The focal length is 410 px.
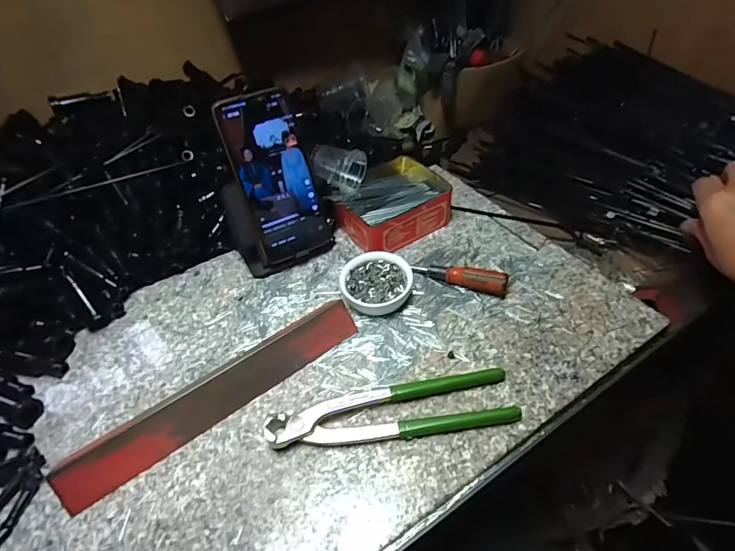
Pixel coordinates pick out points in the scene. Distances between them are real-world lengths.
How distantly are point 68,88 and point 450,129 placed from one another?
1.801 ft

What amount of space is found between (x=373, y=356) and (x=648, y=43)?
61.7 cm

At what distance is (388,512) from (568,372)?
0.635ft

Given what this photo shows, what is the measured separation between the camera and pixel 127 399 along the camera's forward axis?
1.208ft

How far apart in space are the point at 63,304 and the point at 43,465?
16.4 centimetres

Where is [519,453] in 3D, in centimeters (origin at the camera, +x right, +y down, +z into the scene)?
(12.0, 14.1, 32.3)

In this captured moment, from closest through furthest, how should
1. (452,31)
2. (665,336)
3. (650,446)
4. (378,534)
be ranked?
(378,534) → (665,336) → (452,31) → (650,446)

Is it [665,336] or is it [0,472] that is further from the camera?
[665,336]

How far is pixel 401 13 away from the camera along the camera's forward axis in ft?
2.124

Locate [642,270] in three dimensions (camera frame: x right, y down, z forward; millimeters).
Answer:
(311, -6, 463)

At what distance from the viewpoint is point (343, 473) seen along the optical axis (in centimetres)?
31.2

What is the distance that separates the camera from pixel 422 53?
2.126 feet

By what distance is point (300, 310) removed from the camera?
426mm

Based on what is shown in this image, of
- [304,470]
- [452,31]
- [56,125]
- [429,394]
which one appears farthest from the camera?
[452,31]

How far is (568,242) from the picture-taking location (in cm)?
50.6

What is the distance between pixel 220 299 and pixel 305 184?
0.156 m

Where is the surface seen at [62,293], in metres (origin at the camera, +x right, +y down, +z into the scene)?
(-0.314, 0.018, 0.421)

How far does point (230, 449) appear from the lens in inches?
12.95

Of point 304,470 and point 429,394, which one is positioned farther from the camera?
point 429,394

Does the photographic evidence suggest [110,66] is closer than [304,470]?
No

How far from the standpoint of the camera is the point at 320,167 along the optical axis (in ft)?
1.607

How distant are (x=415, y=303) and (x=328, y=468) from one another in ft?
0.588

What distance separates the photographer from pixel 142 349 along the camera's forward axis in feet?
1.327
